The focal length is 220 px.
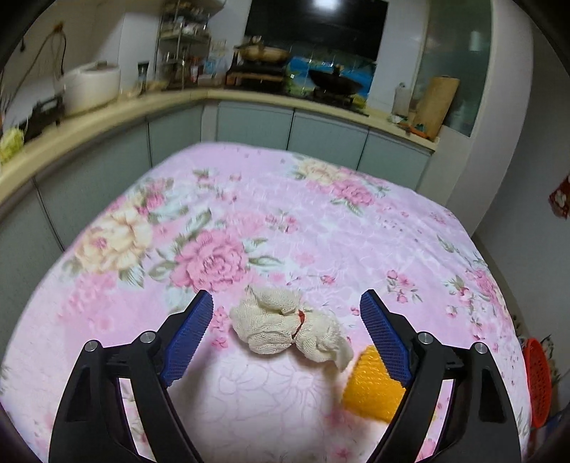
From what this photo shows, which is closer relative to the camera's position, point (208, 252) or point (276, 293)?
point (276, 293)

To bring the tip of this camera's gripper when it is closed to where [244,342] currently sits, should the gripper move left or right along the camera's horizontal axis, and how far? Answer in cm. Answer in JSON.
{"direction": "left", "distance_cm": 3.1}

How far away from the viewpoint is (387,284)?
0.732 feet

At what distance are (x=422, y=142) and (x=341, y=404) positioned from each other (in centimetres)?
115.3

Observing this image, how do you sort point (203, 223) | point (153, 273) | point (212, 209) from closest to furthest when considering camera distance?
point (153, 273) < point (203, 223) < point (212, 209)

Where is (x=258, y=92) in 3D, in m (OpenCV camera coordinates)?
(-0.124, -0.674, 0.866)

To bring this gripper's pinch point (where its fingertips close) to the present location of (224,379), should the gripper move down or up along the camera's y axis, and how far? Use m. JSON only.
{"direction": "down", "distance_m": 0.066}

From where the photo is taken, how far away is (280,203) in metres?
0.30

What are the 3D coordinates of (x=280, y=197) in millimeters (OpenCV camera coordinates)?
(-6, -56, 311)

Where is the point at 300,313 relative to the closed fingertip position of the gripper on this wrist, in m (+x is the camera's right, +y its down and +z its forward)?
(0.011, 0.019, 0.017)

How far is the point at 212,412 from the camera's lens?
4.13 inches

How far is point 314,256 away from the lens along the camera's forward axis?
0.774 ft

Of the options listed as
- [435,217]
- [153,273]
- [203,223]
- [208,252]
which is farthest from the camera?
[435,217]

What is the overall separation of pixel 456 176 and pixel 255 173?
0.90 m

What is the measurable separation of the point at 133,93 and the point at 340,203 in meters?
1.02

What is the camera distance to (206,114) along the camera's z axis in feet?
2.96

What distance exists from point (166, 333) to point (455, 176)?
1078 mm

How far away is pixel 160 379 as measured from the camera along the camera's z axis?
0.166 feet

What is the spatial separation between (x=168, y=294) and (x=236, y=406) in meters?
0.11

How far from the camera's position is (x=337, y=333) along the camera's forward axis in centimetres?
13.8

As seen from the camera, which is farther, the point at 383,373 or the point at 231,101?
the point at 231,101

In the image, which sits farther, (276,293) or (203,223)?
(203,223)

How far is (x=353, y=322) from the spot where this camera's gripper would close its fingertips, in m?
0.09

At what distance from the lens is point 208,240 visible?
8.73 inches

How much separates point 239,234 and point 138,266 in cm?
11.6

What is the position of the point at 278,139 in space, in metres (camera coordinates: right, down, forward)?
(-0.030, -0.458, 0.966)

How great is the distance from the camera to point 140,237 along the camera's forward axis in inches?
8.13
